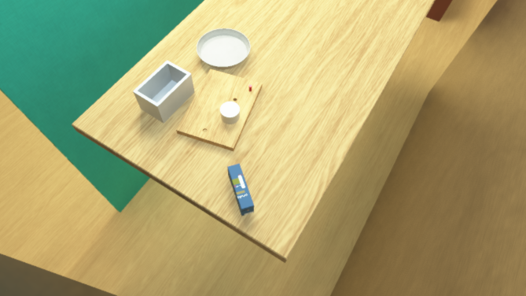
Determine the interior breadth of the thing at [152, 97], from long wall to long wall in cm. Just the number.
5.7

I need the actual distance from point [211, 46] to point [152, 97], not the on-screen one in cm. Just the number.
20.9

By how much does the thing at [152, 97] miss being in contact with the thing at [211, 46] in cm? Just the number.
7.3

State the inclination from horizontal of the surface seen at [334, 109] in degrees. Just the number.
0

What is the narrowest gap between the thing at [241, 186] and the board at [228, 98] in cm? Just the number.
4.9

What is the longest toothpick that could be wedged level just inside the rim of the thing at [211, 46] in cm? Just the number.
12.9

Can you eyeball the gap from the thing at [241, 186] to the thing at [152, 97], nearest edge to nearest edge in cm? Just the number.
19.2

